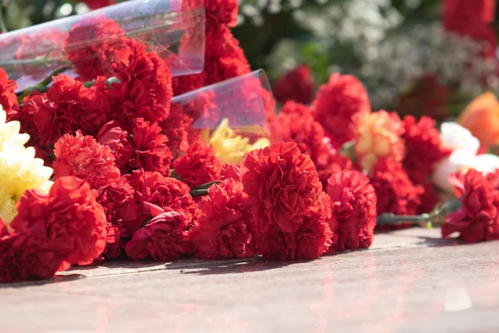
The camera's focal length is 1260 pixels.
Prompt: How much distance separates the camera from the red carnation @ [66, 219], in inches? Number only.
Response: 36.6

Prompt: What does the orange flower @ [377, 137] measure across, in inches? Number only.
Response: 2.6

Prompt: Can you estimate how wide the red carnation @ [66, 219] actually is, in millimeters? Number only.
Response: 71

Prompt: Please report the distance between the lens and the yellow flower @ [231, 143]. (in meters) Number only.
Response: 1.184

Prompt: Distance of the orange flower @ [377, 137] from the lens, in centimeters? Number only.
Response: 134.3

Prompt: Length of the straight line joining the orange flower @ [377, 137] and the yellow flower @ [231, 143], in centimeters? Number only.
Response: 22.1

